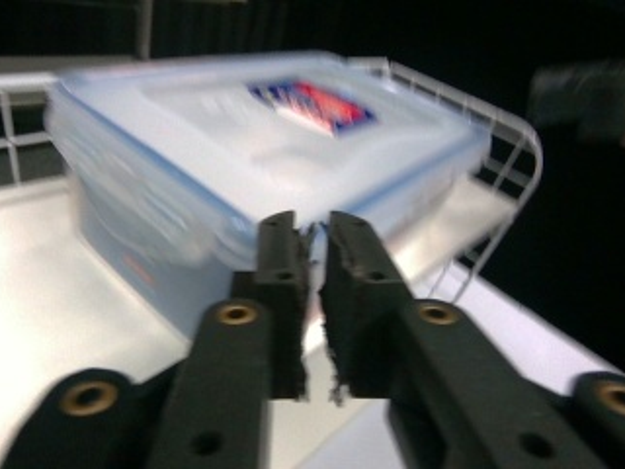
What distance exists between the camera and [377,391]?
0.282 ft

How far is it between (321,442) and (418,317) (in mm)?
306

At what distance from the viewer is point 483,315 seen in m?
0.542

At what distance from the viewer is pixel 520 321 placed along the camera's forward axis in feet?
1.816

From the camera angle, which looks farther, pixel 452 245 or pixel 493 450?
pixel 452 245

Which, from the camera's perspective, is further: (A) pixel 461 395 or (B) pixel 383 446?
(B) pixel 383 446

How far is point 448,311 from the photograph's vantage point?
0.073m

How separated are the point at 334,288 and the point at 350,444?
31.1 centimetres

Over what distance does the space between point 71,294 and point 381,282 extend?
0.162 m

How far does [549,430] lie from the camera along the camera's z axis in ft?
0.162

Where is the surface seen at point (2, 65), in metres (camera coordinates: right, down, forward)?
(-0.986, -0.540, 1.253)

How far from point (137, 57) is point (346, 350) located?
69.74 inches

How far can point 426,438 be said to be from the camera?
0.217 ft

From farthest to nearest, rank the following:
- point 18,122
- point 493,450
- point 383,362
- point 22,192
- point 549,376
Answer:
point 18,122 → point 549,376 → point 22,192 → point 383,362 → point 493,450

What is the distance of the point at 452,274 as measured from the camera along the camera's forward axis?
0.592 m

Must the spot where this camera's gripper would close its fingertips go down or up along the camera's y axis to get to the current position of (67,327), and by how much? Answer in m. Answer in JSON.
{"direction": "down", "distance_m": 0.033}

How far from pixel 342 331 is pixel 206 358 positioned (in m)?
0.035

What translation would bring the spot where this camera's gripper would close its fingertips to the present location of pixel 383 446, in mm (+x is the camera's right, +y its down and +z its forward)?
(61, 171, 249)

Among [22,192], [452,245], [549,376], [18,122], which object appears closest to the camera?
[22,192]

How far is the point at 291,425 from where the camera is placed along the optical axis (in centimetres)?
33.7

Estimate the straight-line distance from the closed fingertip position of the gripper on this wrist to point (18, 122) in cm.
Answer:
189.6

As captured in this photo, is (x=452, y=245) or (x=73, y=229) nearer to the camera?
(x=73, y=229)

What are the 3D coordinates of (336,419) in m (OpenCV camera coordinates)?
(0.020, 0.154, 0.356)

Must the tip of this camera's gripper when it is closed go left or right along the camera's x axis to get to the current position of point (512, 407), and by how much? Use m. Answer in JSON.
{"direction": "right", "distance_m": 0.025}

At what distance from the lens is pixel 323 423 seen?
1.145ft

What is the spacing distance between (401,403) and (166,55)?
2.209 meters

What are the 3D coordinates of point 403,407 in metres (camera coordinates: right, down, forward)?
(0.015, 0.029, 0.073)
